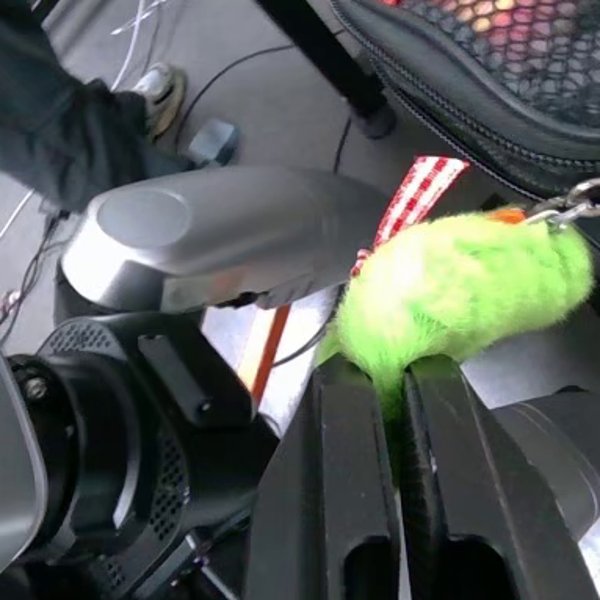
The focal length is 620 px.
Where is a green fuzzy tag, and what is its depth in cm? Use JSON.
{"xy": [466, 287], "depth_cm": 8.4}
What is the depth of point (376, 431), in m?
0.073
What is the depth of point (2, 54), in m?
0.824
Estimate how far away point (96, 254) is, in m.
0.343
